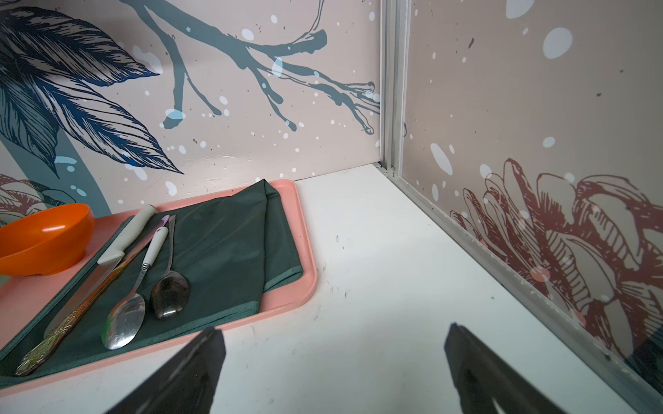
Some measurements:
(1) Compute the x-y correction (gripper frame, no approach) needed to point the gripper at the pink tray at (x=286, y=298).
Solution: 5.1 cm to the left, 10.6 cm down
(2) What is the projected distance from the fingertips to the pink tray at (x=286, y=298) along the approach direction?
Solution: 11.7 cm
